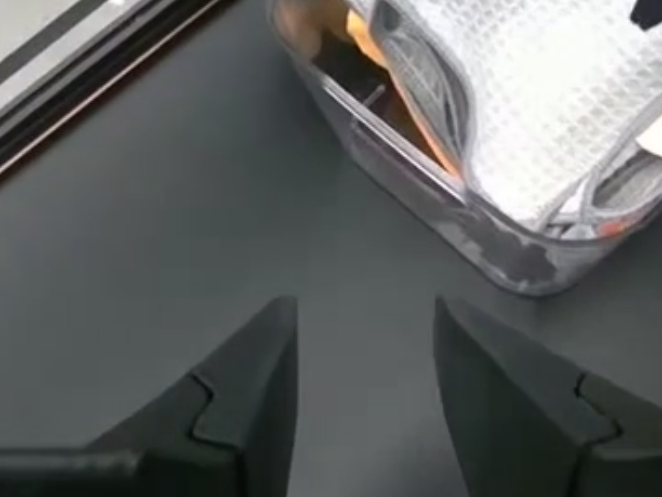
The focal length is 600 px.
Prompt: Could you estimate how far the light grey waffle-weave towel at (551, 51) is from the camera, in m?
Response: 0.278 m

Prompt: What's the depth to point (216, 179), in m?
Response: 0.348 m

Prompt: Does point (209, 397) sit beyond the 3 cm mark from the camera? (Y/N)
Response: Y

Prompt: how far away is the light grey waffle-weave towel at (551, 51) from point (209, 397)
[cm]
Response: 26.3 cm

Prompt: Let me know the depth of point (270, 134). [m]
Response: 0.350 m

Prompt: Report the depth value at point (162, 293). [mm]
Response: 329 mm

